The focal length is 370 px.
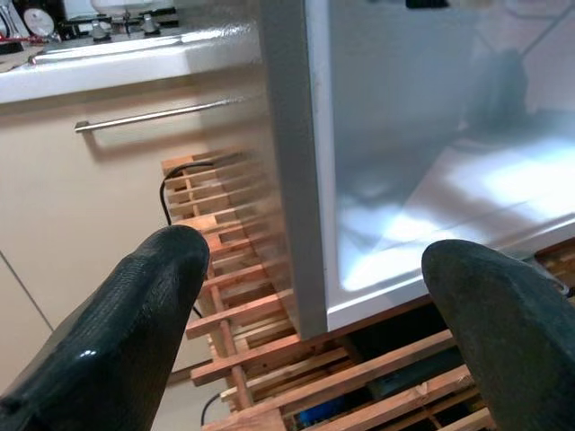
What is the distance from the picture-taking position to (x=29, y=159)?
1.733 feet

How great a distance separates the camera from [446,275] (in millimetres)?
90

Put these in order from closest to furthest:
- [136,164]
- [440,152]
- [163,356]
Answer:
[163,356] < [440,152] < [136,164]

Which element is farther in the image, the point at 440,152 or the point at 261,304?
the point at 440,152

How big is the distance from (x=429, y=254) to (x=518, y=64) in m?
0.463

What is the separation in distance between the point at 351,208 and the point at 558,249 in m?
0.195

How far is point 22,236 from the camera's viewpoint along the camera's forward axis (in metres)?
0.580

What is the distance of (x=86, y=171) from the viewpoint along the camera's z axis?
1.847ft

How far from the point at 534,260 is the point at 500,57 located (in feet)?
0.883

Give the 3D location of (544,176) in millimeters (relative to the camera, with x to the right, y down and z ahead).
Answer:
(266, -41, 379)

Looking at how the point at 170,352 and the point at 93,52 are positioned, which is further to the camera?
the point at 93,52

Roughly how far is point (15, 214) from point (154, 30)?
1.202 ft

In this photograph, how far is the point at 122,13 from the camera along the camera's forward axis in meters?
0.760

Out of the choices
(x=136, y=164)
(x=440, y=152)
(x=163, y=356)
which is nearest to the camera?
(x=163, y=356)

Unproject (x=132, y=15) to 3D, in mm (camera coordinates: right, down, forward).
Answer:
(-323, -409, 734)

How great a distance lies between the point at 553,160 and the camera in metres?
0.403

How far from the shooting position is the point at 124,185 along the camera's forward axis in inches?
23.33

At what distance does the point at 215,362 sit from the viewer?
0.263 m

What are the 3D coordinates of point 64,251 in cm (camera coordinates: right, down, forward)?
(-38.7, 6.2, 61.6)

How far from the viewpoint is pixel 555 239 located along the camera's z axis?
1.063 ft

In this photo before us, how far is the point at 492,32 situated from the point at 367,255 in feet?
1.077

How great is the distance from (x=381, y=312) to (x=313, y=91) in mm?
188
